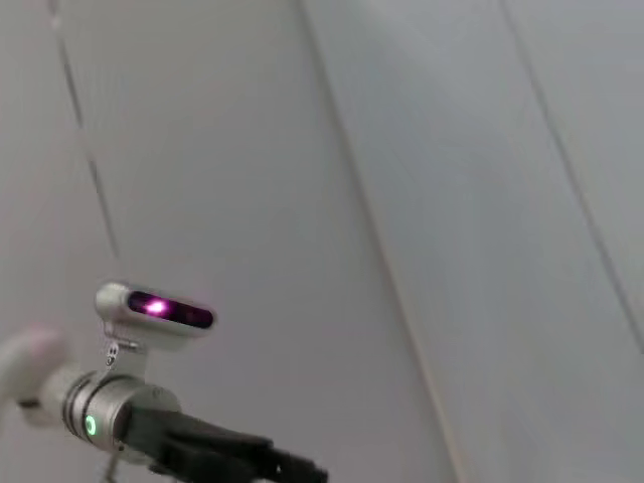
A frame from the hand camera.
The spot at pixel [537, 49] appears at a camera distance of sixty-five centimetres.
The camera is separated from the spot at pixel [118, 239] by seventy-nine centimetres.
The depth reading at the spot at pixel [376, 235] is eighty-eight centimetres.
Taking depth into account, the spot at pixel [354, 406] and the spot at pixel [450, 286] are twenty-one centimetres apart.
